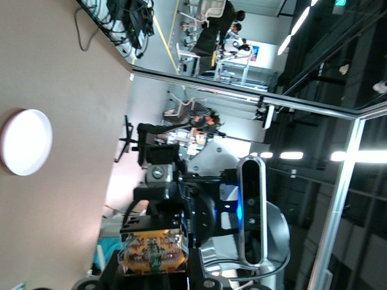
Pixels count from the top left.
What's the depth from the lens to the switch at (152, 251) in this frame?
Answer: 0.137 metres
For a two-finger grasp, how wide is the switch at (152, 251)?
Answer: 0.021 metres
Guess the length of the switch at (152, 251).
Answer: 0.031 metres
